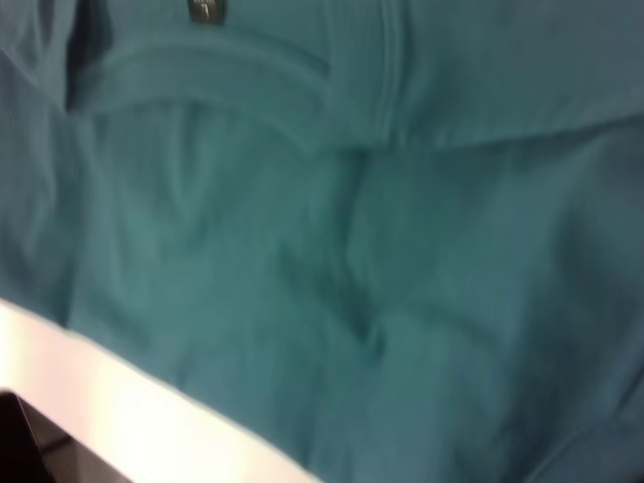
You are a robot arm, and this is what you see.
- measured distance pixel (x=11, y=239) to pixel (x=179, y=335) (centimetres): 16.7
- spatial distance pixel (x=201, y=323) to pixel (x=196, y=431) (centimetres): 5.5
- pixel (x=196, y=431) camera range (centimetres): 35.1
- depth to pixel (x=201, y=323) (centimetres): 34.3
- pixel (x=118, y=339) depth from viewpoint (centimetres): 38.4
